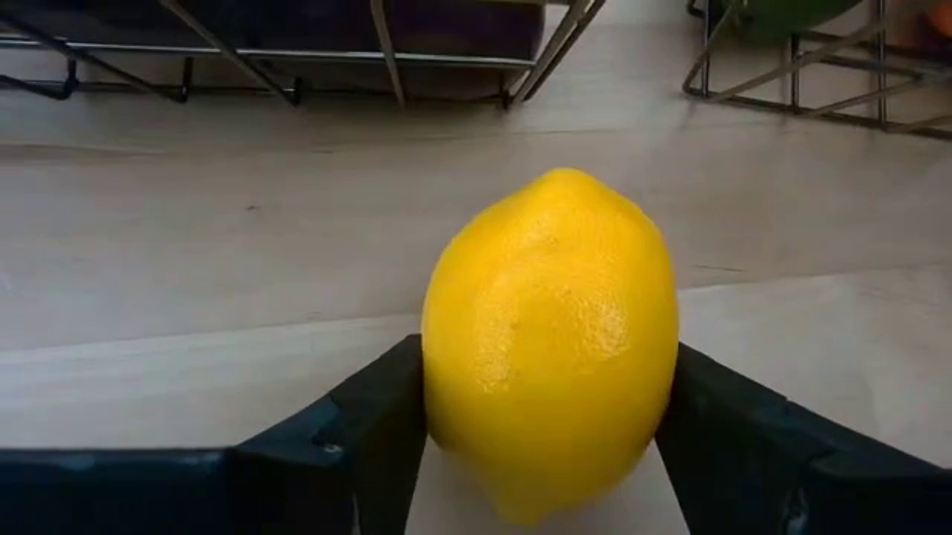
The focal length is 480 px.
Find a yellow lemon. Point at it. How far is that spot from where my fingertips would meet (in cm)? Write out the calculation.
Where the fingertips would meet: at (525, 356), depth ≈ 11.0 cm
Yellow lemon: at (551, 309), depth ≈ 7.9 cm
Forward = object depth - fingertip depth = 7.9 - 11.0 = -3.1 cm
Right of the fingertips ≈ 0.1 cm
Down from the fingertips ≈ -1.3 cm
Distance = √(forward² + right² + down²) = √((-3.1)² + 0.1² + (-1.3)²) = 3.4 cm
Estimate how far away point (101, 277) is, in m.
0.122
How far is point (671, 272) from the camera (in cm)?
8.9
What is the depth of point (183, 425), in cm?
12.0
